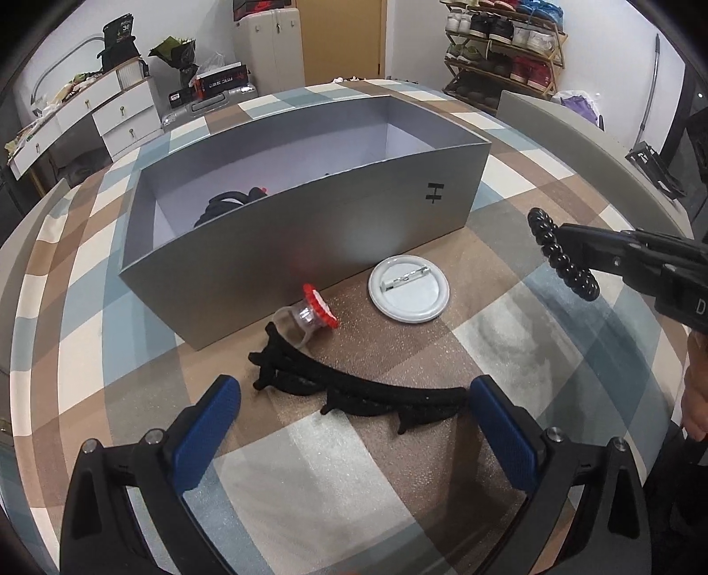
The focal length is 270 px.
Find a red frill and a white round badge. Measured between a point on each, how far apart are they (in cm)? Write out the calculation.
Red frill: at (312, 312), depth ≈ 11.5 cm
White round badge: at (409, 292), depth ≈ 13.7 cm
Difference in the image plane ≈ 4.7 cm
Depth difference = 13.7 - 11.5 = 2.2 cm
Straight-line distance = √(difference in the image plane² + depth difference²) = √(4.7² + 2.2²) = 5.2 cm
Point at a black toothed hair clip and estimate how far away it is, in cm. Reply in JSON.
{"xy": [354, 389], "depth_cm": 10.1}
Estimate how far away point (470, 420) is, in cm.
10.4
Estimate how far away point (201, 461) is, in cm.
6.7
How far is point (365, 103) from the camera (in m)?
0.158
